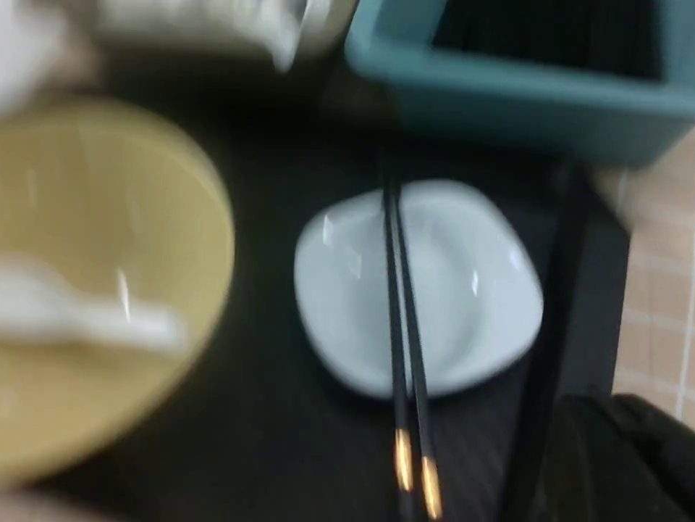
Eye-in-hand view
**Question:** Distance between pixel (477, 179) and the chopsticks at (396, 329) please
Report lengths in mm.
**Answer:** I get 136 millimetres.

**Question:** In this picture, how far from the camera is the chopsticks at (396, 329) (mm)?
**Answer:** I'd estimate 355 millimetres.

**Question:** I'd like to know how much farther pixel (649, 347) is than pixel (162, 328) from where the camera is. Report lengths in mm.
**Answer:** By about 51 millimetres.

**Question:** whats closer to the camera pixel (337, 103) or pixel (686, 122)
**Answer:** Pixel (686, 122) is closer to the camera.

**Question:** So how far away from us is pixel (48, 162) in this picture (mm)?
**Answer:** It's roughly 385 millimetres from the lens.

